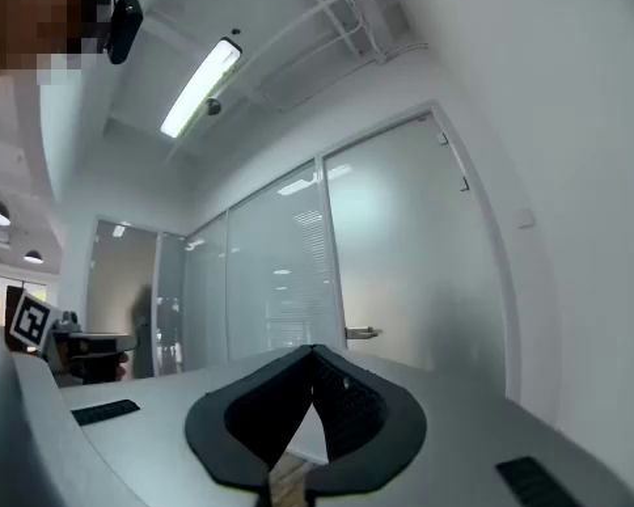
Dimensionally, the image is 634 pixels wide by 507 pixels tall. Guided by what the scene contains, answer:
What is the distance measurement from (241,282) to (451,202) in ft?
5.513

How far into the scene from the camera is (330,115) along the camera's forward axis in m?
1.493

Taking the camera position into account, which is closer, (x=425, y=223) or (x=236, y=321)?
(x=425, y=223)

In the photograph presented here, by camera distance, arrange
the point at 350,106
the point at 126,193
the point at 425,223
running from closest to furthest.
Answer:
the point at 425,223, the point at 350,106, the point at 126,193

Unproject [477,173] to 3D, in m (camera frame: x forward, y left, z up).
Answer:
(0.853, -0.860, 0.418)

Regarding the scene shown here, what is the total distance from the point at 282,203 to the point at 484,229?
1.396 meters

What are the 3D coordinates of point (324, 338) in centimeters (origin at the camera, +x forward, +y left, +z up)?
(117.4, -4.8, -52.9)

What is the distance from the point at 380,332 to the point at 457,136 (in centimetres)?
121.6

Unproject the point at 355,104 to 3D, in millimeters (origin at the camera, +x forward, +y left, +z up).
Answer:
(1374, -330, 1218)

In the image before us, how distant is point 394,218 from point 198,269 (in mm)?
2219

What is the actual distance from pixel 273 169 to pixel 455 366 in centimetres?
197.1

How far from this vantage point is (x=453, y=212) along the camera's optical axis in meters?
0.931

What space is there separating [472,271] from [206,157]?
365.0 cm

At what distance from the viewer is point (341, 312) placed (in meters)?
1.161

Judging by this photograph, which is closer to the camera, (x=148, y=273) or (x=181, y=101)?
(x=181, y=101)

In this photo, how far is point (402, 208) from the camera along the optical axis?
1.089 m

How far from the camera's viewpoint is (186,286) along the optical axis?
228.9 centimetres

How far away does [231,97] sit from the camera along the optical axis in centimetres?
190.3

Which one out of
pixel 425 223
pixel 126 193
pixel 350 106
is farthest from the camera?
pixel 126 193

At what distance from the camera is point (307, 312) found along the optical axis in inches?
50.20

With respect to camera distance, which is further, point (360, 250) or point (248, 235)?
point (248, 235)

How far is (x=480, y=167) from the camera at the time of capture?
0.841m

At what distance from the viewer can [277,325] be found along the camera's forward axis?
1.394 m
